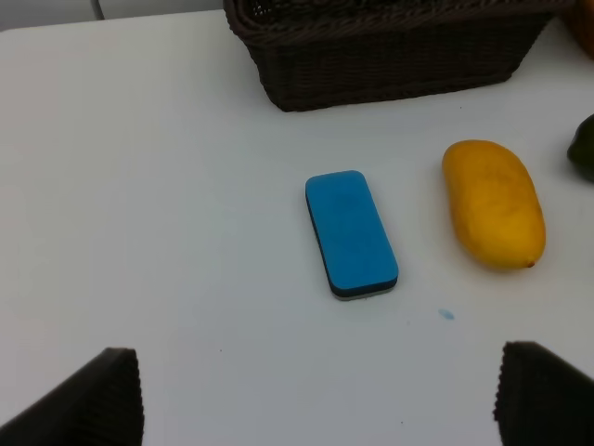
camera-to-blue eraser located at (x=351, y=234) distance = 41.6 centimeters
object width the blue eraser located at (x=351, y=234) = 5.0 centimeters
